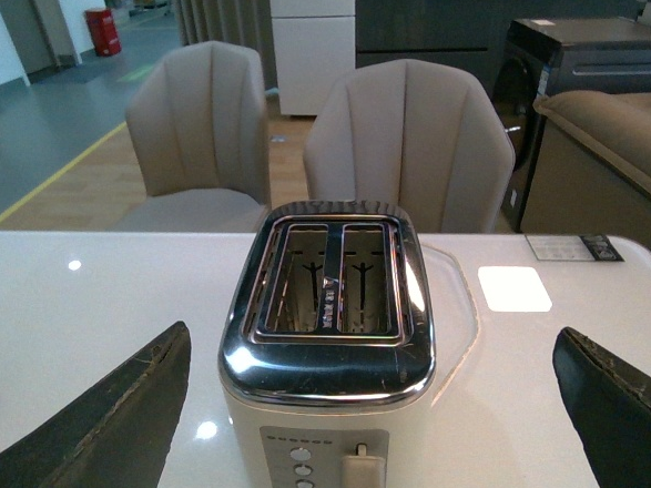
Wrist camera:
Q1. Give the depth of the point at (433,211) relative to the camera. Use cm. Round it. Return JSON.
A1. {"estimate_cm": 117}

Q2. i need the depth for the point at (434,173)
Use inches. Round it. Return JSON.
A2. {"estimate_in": 44}

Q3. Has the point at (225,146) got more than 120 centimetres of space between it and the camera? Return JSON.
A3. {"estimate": true}

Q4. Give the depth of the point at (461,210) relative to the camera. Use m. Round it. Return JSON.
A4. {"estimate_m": 1.11}

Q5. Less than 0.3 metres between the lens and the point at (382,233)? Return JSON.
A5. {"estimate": false}

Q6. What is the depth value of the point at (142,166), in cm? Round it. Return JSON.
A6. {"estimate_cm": 147}

